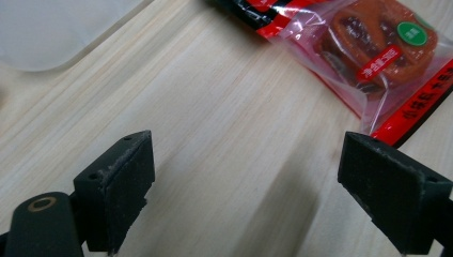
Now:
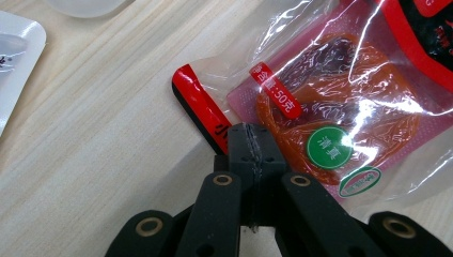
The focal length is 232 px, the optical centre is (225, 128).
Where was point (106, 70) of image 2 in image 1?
[61, 120]
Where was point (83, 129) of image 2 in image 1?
[34, 184]
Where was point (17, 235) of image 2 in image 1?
out of view
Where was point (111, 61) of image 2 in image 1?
[67, 111]
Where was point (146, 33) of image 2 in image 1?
[104, 80]
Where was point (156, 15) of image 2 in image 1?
[113, 62]
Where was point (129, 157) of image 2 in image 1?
hidden
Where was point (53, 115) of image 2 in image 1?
[1, 173]
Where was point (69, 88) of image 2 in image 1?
[21, 142]
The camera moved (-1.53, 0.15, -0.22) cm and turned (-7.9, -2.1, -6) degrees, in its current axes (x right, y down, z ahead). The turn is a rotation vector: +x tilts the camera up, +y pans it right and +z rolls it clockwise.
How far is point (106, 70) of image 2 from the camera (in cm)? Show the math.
Match in image 1: (61, 120)
Lens distortion: small
Without the rotation = (61, 120) rotated by (7.9, 2.1, 6) degrees = (74, 72)
Shift in x = 74 - 106 = -32 px
Pixels from centre = 74 - 225 = -151 px
Depth = (focal length × move right - pixels from centre × move ahead) / shift = (232 × (-1.53) - (-151) × (-0.22)) / (-32) = (-354.96 - 33.22) / (-32) = -388.18 / (-32) = 12.1 cm
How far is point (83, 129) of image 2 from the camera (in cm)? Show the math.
Match in image 1: (34, 184)
Lens distortion: small
Without the rotation = (34, 184) rotated by (7.9, 2.1, 6) degrees = (48, 131)
Shift in x = 48 - 83 = -35 px
Pixels from centre = 48 - 225 = -177 px
Depth = (focal length × move right - pixels from centre × move ahead) / shift = (232 × (-1.53) - (-177) × (-0.22)) / (-35) = (-354.96 - 38.94) / (-35) = -393.9 / (-35) = 11.3 cm
